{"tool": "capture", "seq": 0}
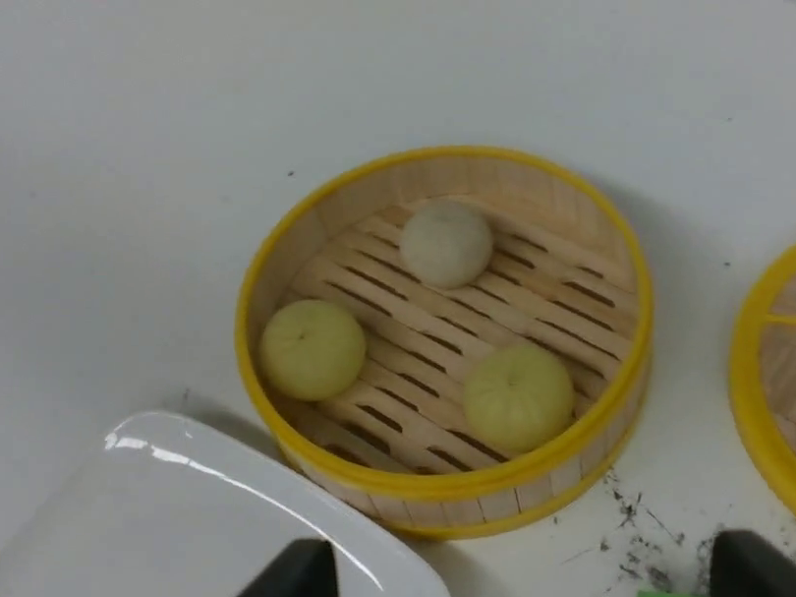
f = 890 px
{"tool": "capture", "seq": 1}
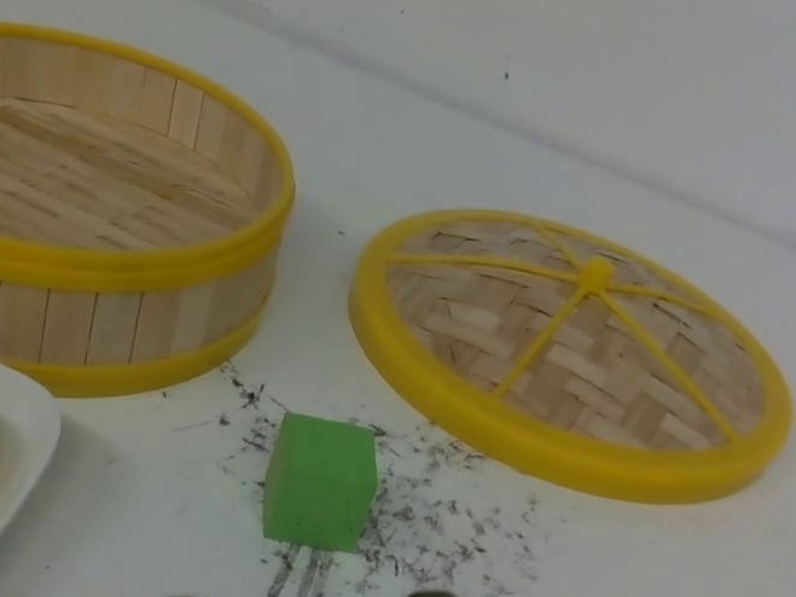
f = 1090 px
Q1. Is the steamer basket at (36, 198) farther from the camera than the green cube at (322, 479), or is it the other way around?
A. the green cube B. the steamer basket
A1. B

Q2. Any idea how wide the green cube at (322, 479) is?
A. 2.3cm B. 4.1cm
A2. B

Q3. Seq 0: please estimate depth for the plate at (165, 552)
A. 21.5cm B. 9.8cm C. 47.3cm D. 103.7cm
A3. C

